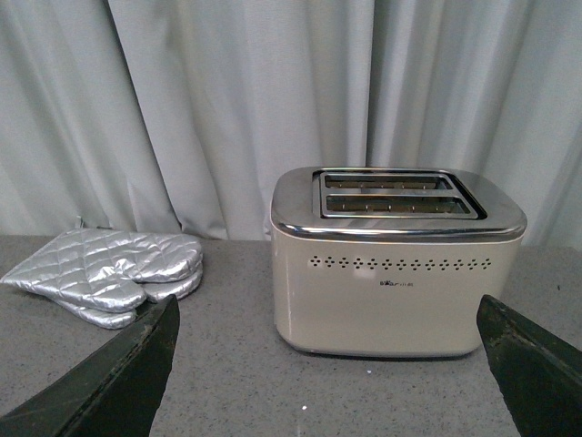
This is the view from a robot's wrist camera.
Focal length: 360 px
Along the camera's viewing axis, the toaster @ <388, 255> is 33.2 centimetres out.
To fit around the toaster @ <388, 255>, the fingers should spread 23.1 centimetres.
